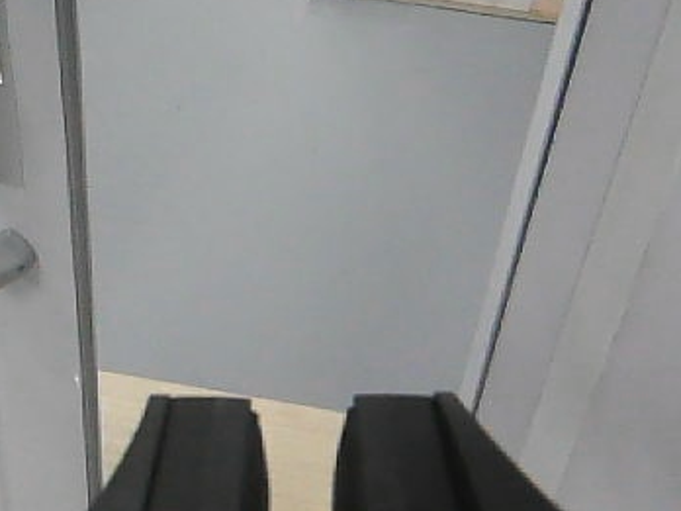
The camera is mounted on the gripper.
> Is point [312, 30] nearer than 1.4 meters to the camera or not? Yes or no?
No
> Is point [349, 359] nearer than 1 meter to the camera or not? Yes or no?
No
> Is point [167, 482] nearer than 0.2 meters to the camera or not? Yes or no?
Yes
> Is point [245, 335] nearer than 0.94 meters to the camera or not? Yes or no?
No
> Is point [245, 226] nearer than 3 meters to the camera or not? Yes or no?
Yes
